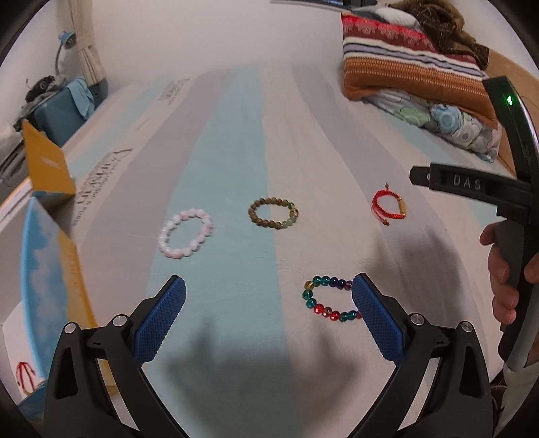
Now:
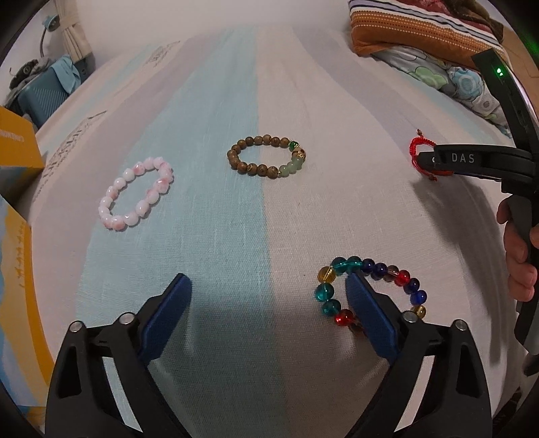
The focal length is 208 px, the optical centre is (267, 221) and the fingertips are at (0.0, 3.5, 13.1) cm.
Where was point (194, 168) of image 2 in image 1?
[226, 218]
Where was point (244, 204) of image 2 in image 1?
[261, 245]
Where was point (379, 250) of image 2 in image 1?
[342, 271]
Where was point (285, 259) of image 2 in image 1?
[286, 276]
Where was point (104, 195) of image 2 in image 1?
[161, 233]
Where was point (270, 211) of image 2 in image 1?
[278, 249]
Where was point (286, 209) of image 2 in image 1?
[287, 247]
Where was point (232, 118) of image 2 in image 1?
[248, 176]
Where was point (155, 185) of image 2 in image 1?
[202, 230]
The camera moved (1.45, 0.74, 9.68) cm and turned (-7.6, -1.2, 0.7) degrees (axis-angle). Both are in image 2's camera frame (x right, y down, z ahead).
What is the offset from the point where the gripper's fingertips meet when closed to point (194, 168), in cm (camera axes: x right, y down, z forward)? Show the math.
Same point in image 1: (226, 218)
Lens distortion: too large to triangulate
Depth by eye ~ 16.2 cm
Right of the camera ~ -6.1 cm
Down from the camera ~ -4.5 cm
Offset = (right, down, depth) - fingertips = (-6.1, -4.5, 16.2) - (0.0, 3.5, 13.1) = (-6.1, -8.0, 3.1) cm
Would closing now pinch that exact spot? no
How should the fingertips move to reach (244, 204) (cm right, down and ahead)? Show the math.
Same point in image 1: (261, 245)
Lens distortion: small
Corrected for the turn = (261, 245) rotated by (7.6, 1.2, -0.7) degrees = (266, 217)
Disparity in x = 266 - 244 = 22 px
Pixels from centre = 266 - 267 = -1 px
Depth = (focal length * move right - pixels from centre * move ahead) / disparity = (208 * 1.45 - (-1) * 9.68) / 22 = (301.6 - (-9.68)) / 22 = 311.28 / 22 = 14.1 cm
Right of the camera = (x - centre x) * depth / focal length = (244 - 267) * 14.1 / 208 = -1.6 cm
Down from the camera = (y - centre y) * depth / focal length = (204 - 221) * 14.1 / 208 = -1.2 cm
Offset = (right, down, depth) - fingertips = (-1.6, -1.2, 14.1) - (0.0, 3.5, 13.1) = (-1.6, -4.7, 1.0) cm
Would closing now pinch that exact spot? no
